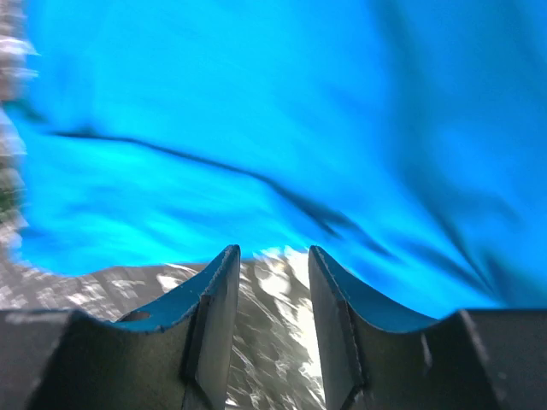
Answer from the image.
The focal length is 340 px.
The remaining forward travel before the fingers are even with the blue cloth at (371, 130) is 0.079 m.
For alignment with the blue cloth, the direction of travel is right.
